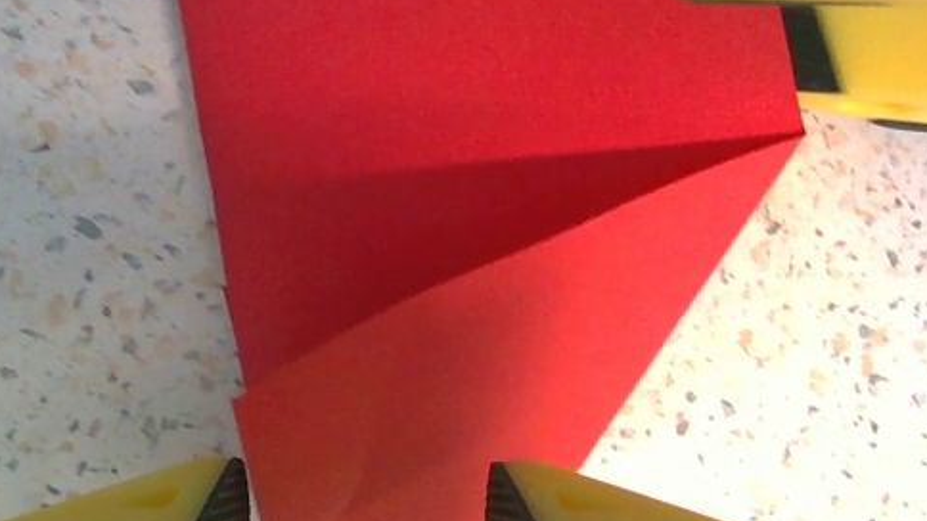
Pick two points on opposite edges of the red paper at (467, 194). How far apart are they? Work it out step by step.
Physical span ≈ 10.7 cm
Edge pixels: (220, 232), (790, 145)
Span in the image = √((790 - 220)² + (232 - 145)²) = 577 px
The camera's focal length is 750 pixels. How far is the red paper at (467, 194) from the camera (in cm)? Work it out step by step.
Distance = focal length × physical span / span in the image = 750 × 10.7 / 577 = 13.9 cm
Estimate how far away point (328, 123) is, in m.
0.134
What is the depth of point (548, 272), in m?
0.136
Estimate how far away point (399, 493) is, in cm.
13.2
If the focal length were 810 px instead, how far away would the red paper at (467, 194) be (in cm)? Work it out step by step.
Distance = focal length × physical span / span in the image = 810 × 10.7 / 577 = 15.0 cm
